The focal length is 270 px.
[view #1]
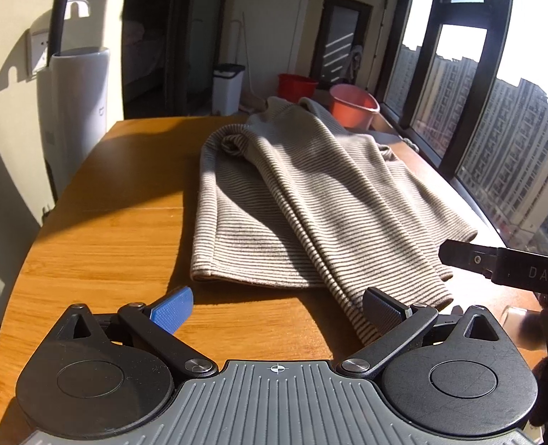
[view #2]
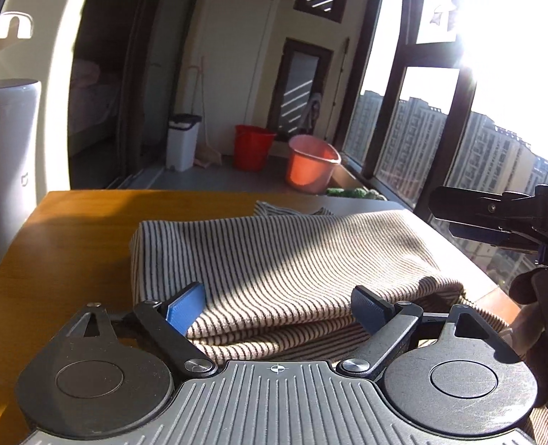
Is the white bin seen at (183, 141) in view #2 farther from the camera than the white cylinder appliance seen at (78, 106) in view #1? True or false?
true
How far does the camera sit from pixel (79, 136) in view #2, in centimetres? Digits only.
148.0
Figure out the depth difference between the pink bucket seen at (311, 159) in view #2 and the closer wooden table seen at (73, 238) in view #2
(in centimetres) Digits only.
162.4
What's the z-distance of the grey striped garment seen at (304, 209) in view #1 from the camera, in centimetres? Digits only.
21.4
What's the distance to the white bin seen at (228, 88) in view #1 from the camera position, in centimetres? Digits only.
175.4
